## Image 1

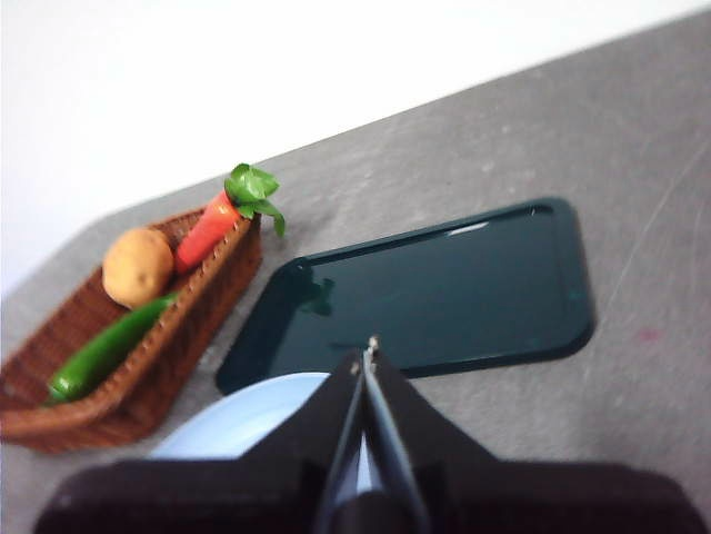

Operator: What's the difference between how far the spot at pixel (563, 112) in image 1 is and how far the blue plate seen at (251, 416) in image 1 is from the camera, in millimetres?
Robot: 189
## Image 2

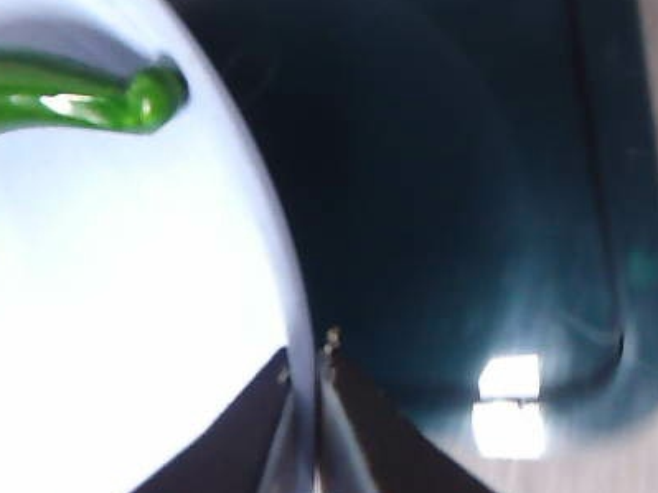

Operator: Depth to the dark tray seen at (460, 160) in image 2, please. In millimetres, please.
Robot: 184
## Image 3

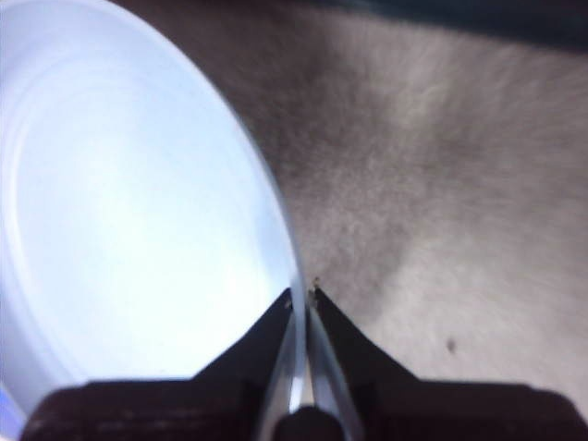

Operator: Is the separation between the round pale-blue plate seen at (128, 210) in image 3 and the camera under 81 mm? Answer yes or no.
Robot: no
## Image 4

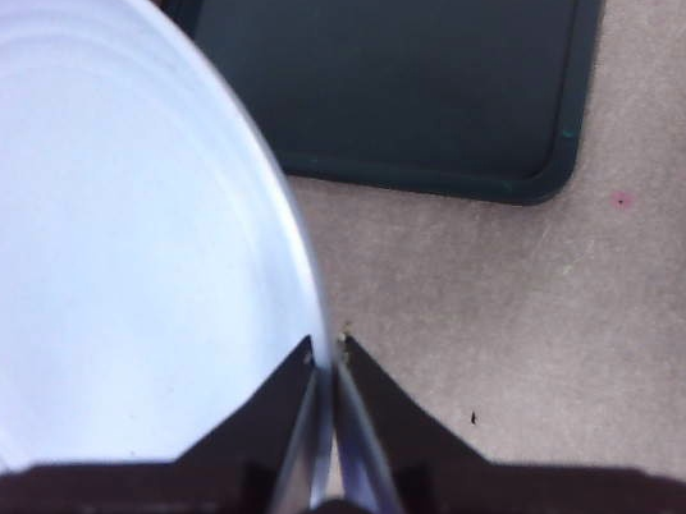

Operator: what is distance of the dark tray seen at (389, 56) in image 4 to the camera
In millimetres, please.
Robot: 340
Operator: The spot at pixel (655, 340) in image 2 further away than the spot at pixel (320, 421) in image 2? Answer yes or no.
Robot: yes
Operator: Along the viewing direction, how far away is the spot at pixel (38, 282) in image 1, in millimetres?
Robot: 833
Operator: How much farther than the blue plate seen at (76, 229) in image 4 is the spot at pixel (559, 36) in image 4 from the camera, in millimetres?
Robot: 145
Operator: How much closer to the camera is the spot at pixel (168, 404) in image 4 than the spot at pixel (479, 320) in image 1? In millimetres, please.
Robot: 138
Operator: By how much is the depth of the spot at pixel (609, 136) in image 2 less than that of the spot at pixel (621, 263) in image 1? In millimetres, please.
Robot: 142
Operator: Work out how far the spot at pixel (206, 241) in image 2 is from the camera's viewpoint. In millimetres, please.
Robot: 149
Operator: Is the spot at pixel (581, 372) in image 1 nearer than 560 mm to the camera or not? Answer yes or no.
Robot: yes
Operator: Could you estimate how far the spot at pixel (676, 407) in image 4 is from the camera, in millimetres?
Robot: 279
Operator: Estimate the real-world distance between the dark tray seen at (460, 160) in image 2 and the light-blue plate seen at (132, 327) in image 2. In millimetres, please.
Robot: 88
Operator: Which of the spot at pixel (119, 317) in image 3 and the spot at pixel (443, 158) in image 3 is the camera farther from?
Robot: spot at pixel (119, 317) in image 3
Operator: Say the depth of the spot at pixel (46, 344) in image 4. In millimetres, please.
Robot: 191
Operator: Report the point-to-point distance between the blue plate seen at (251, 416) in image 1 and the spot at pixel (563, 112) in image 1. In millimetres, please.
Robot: 419
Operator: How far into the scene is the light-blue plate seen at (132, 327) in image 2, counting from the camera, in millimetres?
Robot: 166
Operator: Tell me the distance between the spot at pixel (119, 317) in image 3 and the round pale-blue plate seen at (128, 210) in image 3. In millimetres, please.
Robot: 50
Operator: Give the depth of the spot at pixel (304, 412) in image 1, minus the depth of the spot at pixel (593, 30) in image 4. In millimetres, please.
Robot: -218
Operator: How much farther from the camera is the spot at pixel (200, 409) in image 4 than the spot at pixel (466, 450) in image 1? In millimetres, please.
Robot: 91
